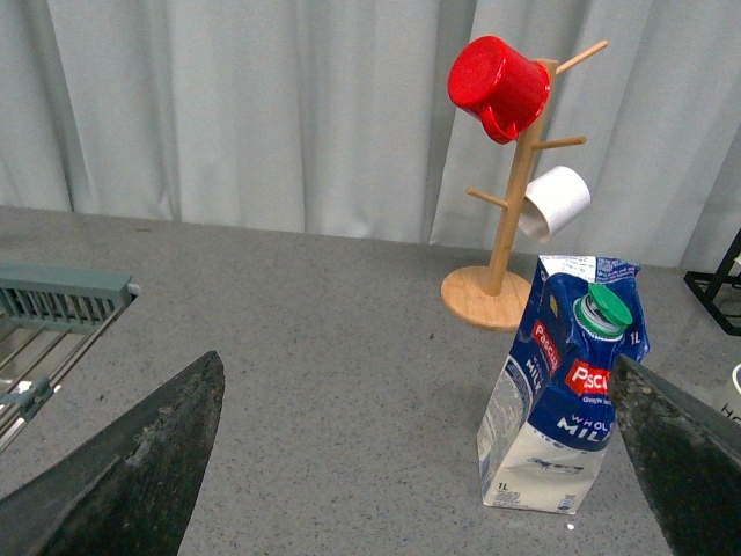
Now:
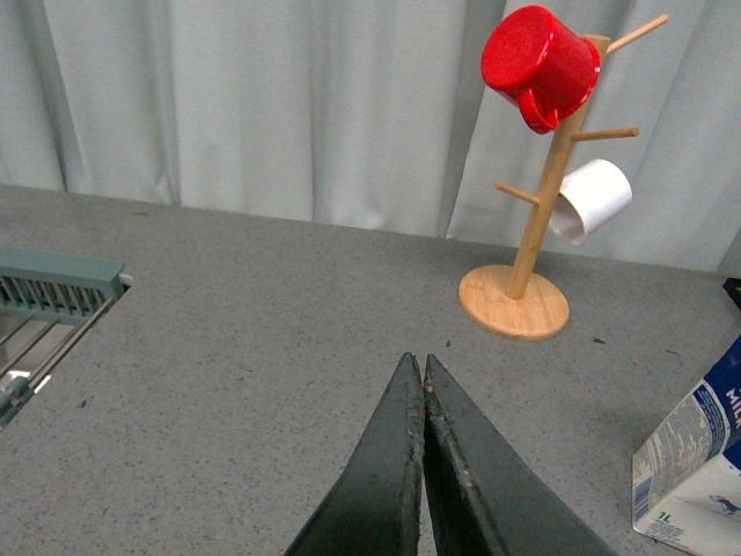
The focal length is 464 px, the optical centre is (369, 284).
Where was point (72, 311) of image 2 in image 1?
[83, 320]
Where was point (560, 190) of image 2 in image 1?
[526, 194]
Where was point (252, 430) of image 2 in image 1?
[256, 414]
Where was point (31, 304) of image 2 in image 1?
[44, 315]
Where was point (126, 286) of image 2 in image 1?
[134, 295]
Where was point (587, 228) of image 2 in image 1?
[552, 228]
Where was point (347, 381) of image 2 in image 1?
[340, 371]
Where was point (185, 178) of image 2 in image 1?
[185, 196]
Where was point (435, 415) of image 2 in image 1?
on the gripper
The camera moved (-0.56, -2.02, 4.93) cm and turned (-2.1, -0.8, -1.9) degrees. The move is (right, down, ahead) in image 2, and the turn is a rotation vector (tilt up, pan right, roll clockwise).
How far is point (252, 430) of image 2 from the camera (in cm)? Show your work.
In image 1: (256, 414)
Lens distortion: small
With the camera's turn undone = (256, 414) rotated by (2.1, 0.8, 1.9) degrees = (260, 392)
Shift in y = 392 - 430 = -38 px
Pixels from centre = 392 - 284 = 108 px
Depth = (focal length · move down - pixels from centre · move ahead) / shift = (464 · (-2.02) - 108 · 4.93) / (-38) = (-937.28 - 532.44) / (-38) = -1469.72 / (-38) = 38.7 cm
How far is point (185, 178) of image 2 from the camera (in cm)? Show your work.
In image 1: (185, 196)
Lens distortion: small
With the camera's turn undone = (185, 196) rotated by (2.1, 0.8, 1.9) degrees = (194, 173)
Shift in x = 194 - 185 = 9 px, too small to triangulate
Depth ≈ 67.1 cm
